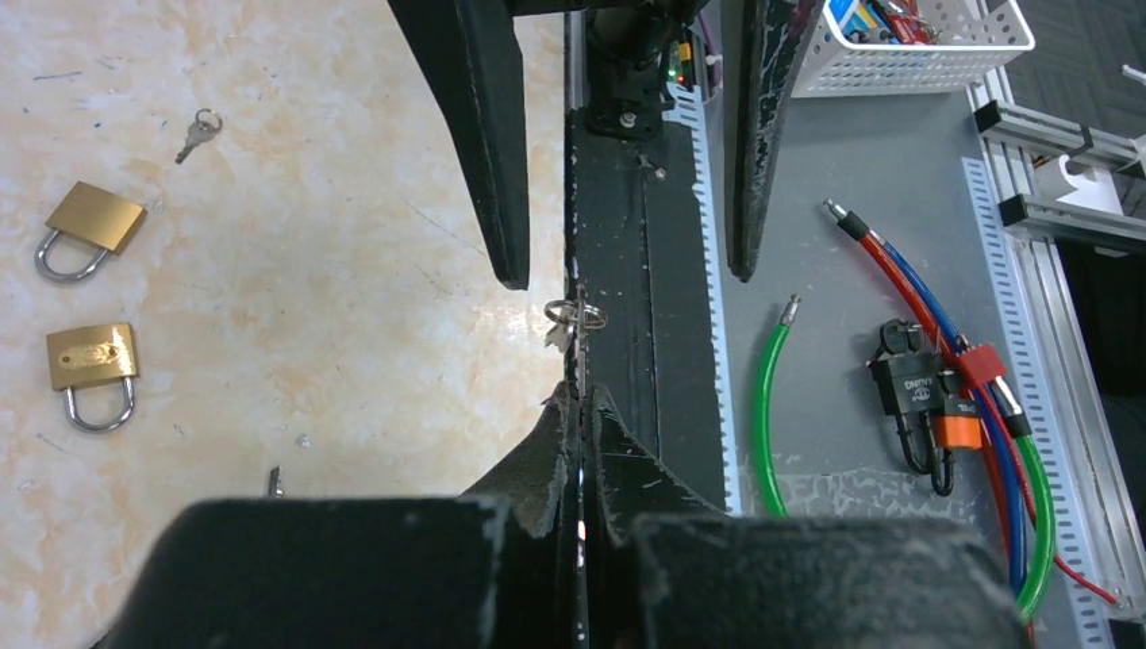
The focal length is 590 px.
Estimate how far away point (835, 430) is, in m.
0.482
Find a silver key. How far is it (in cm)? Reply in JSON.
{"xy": [204, 127], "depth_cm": 37.7}
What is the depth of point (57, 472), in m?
0.302
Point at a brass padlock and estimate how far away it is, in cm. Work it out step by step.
Location: (97, 217)
Opposite edges: (51, 279), (114, 195)
Apparent size = sqrt((114 - 51)^2 + (279 - 195)^2) = 105 px
Actual size: about 5.7 cm
Distance from the camera = focal length * actual size / apparent size = 590 * 5.7 / 105 = 32.0 cm
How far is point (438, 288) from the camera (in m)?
0.404
